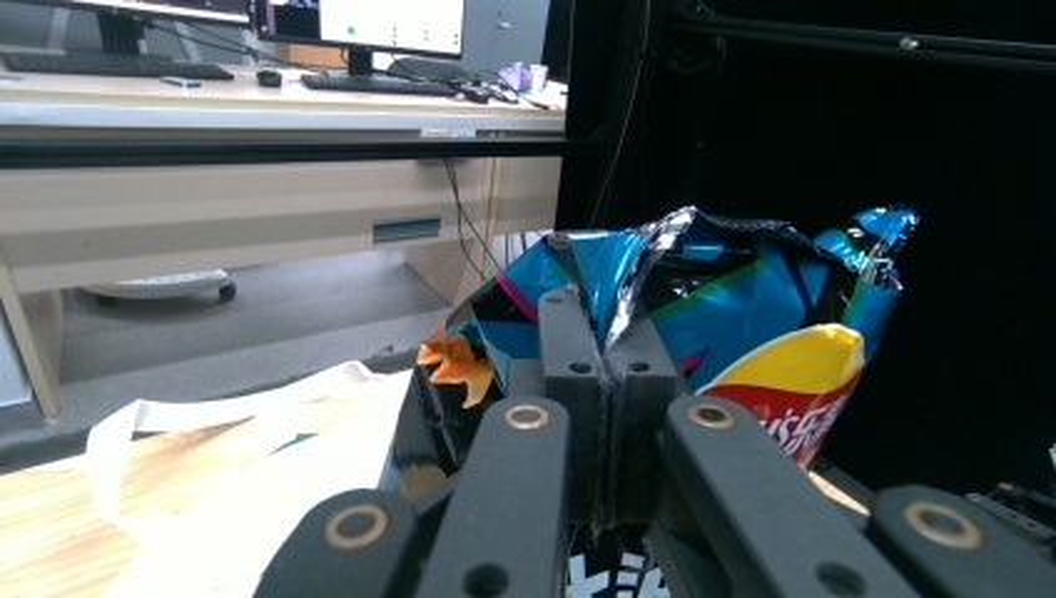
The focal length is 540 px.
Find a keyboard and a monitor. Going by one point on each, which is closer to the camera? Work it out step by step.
Keyboard: pixel (83, 63), depth: about 125.2 cm
Monitor: pixel (412, 28), depth: about 162.8 cm
Compare the depths: 125.2 < 162.8
Answer: keyboard
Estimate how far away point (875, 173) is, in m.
1.151
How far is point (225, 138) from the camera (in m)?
1.019
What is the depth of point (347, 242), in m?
1.506
